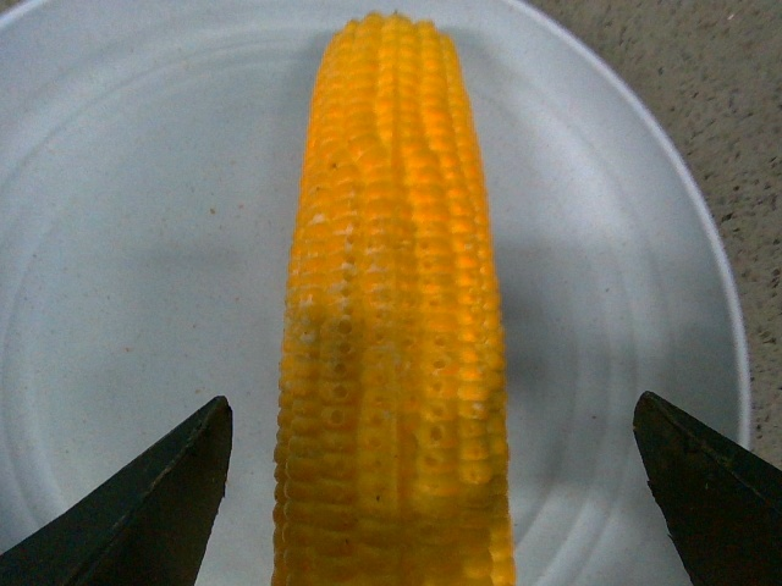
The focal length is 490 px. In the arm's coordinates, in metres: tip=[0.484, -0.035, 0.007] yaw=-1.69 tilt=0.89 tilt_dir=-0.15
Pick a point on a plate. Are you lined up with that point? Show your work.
Plate: at (153, 116)
Spot straight below the gripper: (429, 407)
Offset right in the image ≈ -0.077 m
Offset up in the image ≈ 0.083 m
Image right, in the arm's axes = (cos(yaw), sin(yaw)) = (cos(-1.69), sin(-1.69)) = (-0.119, -0.993)
Image up, in the arm's axes = (-sin(yaw), cos(yaw)) = (0.993, -0.119)
Move = offset right × image right + offset up × image up = -0.077 × (-0.119, -0.993) + 0.083 × (0.993, -0.119) = (0.092, 0.067) m
Target = tip + move = (0.484, -0.035) + (0.092, 0.067) = (0.576, 0.032) m
Distance to move = √(0.092² + 0.067²) = 0.114 m
Lined up (within 0.02 m)? 0.114 ≥ 0.02, so no
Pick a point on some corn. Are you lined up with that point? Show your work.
Corn: at (392, 451)
Spot straight below the gripper: (429, 407)
Offset right in the image ≈ -0.008 m
Offset up in the image ≈ -0.010 m
Image right, in the arm's axes = (cos(yaw), sin(yaw)) = (cos(-1.69), sin(-1.69)) = (-0.119, -0.993)
Image up, in the arm's axes = (-sin(yaw), cos(yaw)) = (0.993, -0.119)
Move = offset right × image right + offset up × image up = -0.008 × (-0.119, -0.993) + (-0.010) × (0.993, -0.119) = (-0.009, 0.009) m
Target = tip + move = (0.484, -0.035) + (-0.009, 0.009) = (0.475, -0.026) m
Distance to move = √((-0.009)² + 0.009²) = 0.013 m
Lined up (within 0.02 m)? 0.013 < 0.02, so yes
